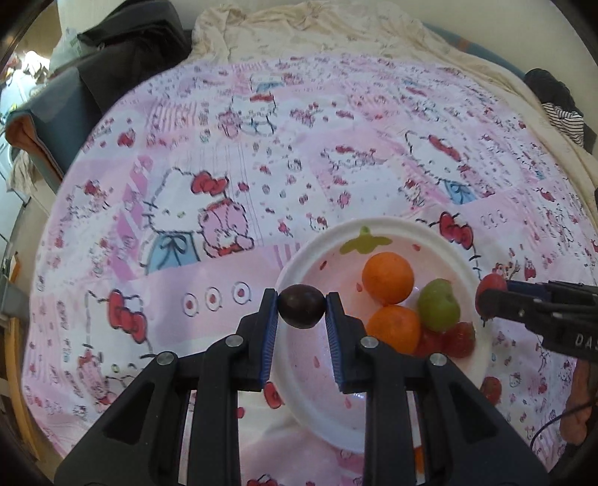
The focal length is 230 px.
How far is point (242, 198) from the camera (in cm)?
21.4
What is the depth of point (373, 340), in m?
0.077
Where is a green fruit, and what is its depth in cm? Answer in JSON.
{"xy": [438, 305], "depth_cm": 13.9}
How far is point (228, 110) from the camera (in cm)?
30.6
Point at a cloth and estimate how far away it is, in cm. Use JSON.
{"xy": [186, 186], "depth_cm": 22.4}
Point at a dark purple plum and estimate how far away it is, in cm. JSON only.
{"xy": [302, 306], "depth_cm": 11.0}
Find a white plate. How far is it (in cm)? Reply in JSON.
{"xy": [482, 347], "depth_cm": 14.0}
